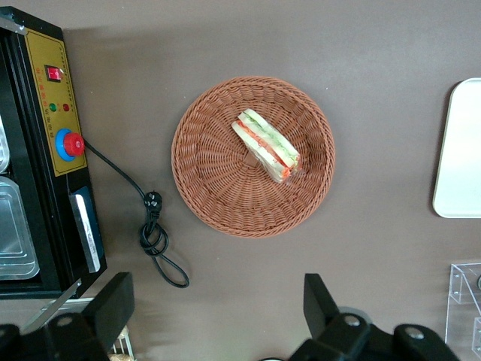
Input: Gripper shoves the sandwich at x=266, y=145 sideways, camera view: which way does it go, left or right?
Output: right
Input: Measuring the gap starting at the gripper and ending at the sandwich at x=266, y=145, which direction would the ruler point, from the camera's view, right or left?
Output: right
